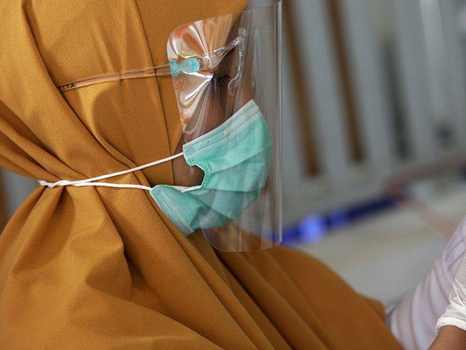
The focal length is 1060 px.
<question>How far is the green surgical mask at 221,172 from where the picture was taken?</question>
<answer>83.0 centimetres</answer>
